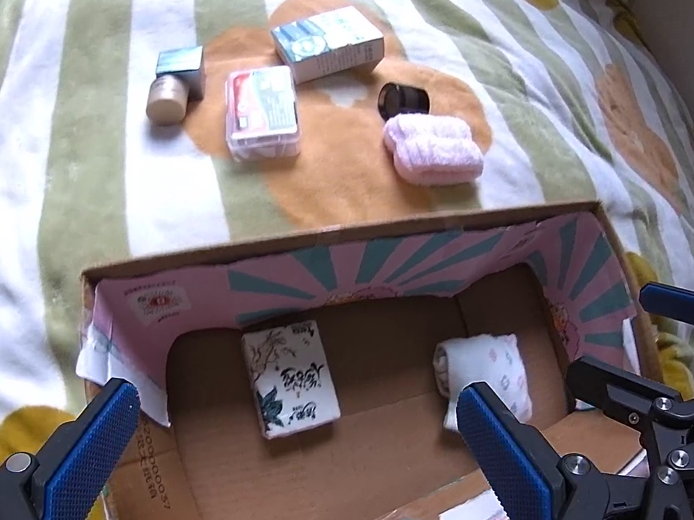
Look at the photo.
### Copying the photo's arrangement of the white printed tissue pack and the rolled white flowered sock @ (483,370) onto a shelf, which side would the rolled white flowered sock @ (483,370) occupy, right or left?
right

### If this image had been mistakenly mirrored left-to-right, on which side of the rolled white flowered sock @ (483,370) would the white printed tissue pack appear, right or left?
right

